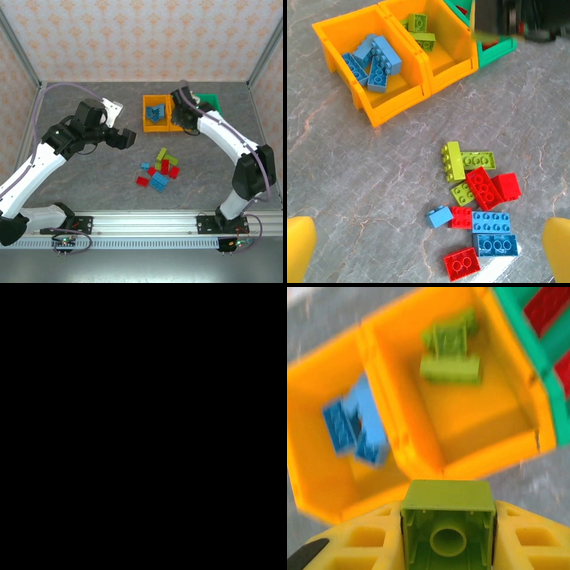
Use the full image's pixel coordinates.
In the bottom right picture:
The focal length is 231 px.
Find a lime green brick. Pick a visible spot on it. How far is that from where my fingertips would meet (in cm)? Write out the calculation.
Where the fingertips would meet: pixel (452, 513), depth ≈ 9.3 cm
Lime green brick: pixel (448, 508), depth ≈ 7.8 cm
Forward = object depth - fingertip depth = 7.8 - 9.3 = -1.5 cm
Right of the fingertips ≈ -0.2 cm
Down from the fingertips ≈ -0.7 cm
Total distance = √(forward² + right² + down²) = √((-1.5)² + (-0.2)² + (-0.7)²) = 1.7 cm
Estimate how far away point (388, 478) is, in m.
0.276
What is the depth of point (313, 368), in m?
0.238
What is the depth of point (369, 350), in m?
0.213
